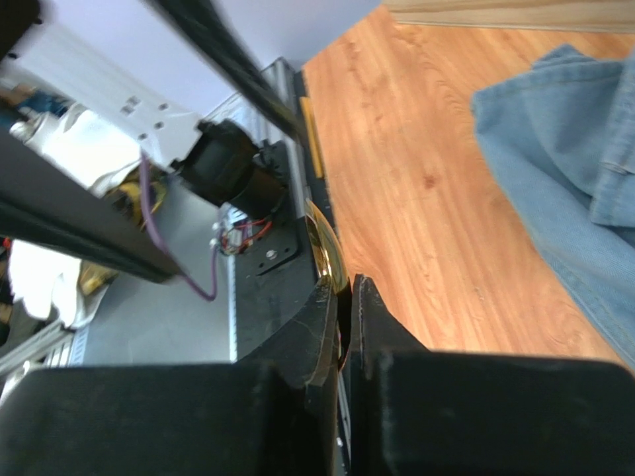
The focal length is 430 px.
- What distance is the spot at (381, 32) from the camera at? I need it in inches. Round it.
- Approximately 23 in.
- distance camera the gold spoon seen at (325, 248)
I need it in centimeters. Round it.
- I'd say 14 cm.
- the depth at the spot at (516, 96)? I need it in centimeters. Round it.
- Looks like 37 cm.
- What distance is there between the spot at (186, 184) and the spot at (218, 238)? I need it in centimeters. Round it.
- It comes to 16 cm.
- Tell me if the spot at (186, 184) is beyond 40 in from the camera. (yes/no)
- No
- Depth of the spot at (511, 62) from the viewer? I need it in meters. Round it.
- It's roughly 0.42 m from the lens.
